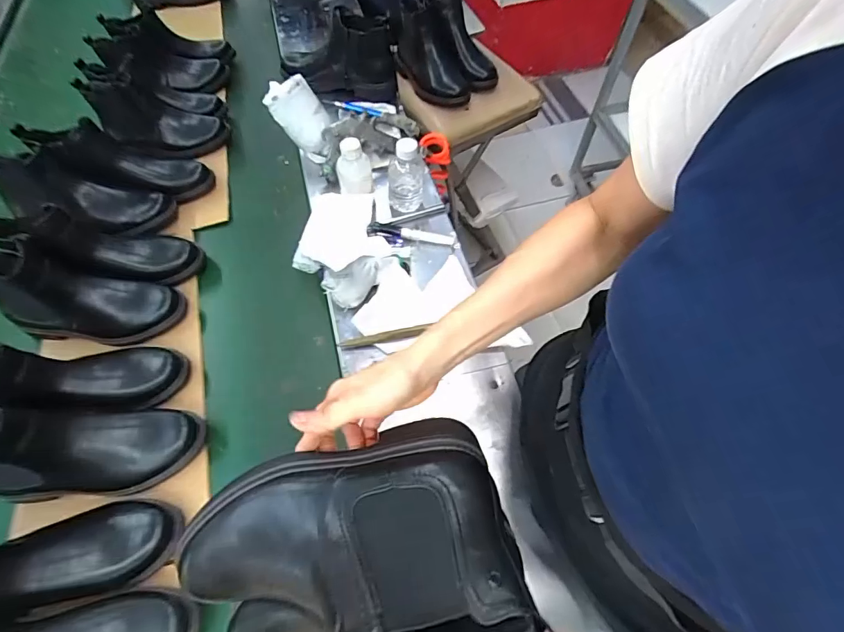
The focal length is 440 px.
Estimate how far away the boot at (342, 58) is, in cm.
92.5
